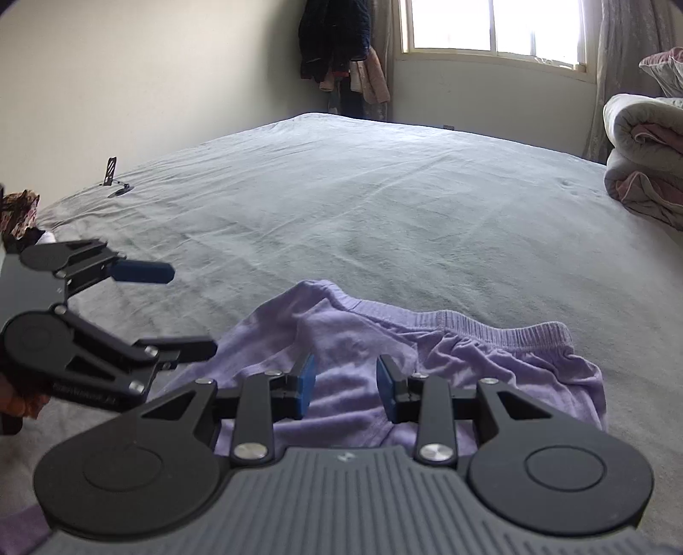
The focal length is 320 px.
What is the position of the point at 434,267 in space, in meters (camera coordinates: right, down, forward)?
(0.090, -0.015, 0.304)

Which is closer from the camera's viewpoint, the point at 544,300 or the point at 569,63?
the point at 544,300

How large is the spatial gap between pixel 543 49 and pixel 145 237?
2.50 meters

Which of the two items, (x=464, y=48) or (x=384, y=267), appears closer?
(x=384, y=267)

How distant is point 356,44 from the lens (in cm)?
175.9

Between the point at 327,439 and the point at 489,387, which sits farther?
the point at 327,439

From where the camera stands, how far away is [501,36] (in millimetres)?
1526

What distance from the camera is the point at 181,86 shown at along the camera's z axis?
1.43 metres

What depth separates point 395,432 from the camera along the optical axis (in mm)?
145

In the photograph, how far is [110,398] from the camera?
112 mm

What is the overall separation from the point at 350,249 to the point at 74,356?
27.8cm

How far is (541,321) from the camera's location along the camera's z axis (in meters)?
0.23

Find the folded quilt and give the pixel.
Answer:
(644, 157)

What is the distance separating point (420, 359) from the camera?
0.667 ft

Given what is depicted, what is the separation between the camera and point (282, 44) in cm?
184.1

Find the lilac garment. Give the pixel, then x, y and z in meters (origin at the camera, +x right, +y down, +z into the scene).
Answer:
(354, 337), at (0.007, 0.038, 0.220)

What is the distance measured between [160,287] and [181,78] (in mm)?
1810

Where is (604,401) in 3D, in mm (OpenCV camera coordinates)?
(174, 79, 147)

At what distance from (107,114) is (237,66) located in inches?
36.59
